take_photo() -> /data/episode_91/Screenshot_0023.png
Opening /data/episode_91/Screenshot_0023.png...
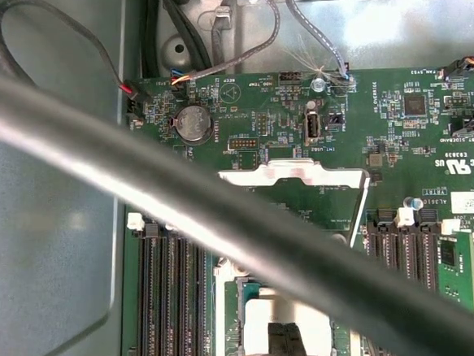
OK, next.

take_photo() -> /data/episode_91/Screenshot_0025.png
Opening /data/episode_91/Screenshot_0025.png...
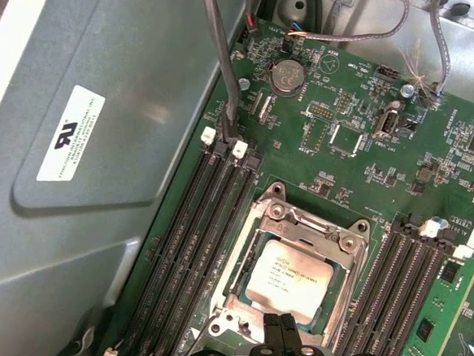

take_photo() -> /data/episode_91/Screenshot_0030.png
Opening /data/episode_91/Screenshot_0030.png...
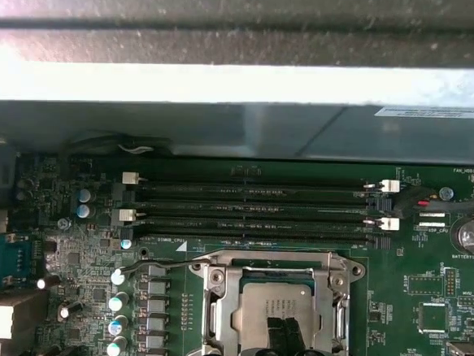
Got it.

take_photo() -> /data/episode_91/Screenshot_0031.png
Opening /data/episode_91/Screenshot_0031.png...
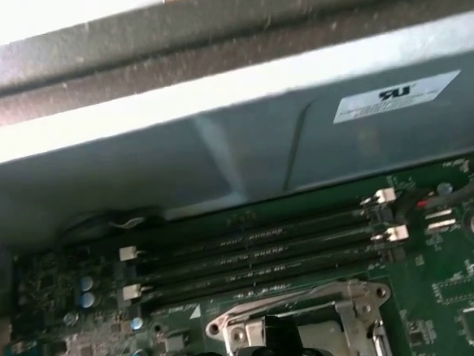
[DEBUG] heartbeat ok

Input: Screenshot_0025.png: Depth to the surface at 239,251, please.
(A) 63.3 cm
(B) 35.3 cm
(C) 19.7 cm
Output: C
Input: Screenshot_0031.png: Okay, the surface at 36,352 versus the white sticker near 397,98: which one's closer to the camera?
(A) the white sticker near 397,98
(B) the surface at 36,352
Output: A
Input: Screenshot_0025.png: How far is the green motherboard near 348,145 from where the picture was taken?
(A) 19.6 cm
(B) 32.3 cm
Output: A
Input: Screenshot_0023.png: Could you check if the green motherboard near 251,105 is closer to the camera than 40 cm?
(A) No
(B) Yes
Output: B
